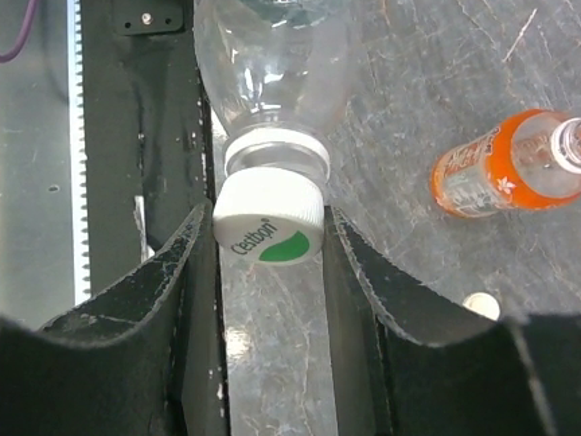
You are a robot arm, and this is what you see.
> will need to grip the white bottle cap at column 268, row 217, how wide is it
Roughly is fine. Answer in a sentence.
The white bottle cap at column 268, row 217 measures 1 inch across.
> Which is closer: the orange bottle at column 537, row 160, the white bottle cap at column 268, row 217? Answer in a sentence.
Comparing the orange bottle at column 537, row 160 and the white bottle cap at column 268, row 217, the smaller distance from the camera belongs to the white bottle cap.
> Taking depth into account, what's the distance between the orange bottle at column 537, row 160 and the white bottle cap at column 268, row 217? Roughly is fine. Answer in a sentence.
The distance of the orange bottle at column 537, row 160 from the white bottle cap at column 268, row 217 is about 9 inches.
